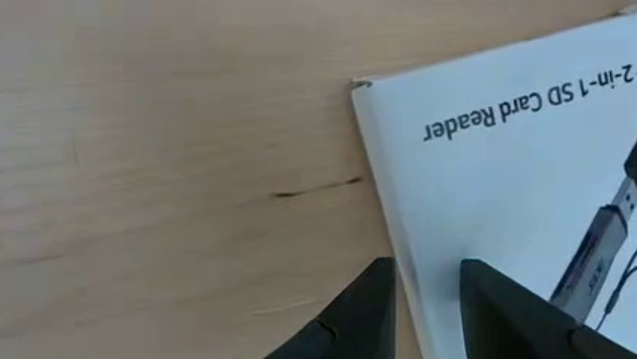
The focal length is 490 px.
the box at pixel (543,159) observed depth (mm) ... 107
point (343,218) camera depth (mm) ... 116
point (464,226) depth estimate (mm) ... 105
estimated depth of point (200,9) (mm) ... 104
point (263,350) observed depth (mm) ... 116
